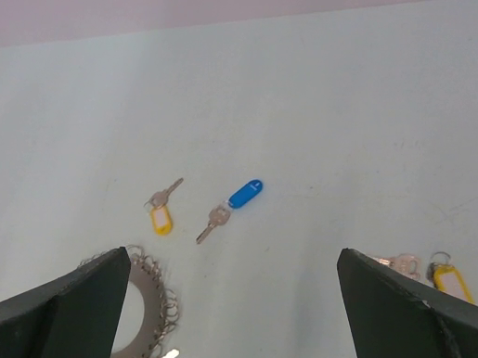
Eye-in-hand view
<question>So, is the blue-tagged key located at 253,187 currently right of my fingers? Write 1 for yes and 0 for no.</question>
<answer>1</answer>
<question>Would the gripper's fingertips pass the blue-tagged key located at 253,187 on a forward move of 0.5 meters? Write 1 for yes and 0 for no.</question>
<answer>1</answer>
<question>Move the yellow-tagged key located at 161,215, not the camera: which way, horizontally, gets it centred in the image?</question>
<answer>right</answer>
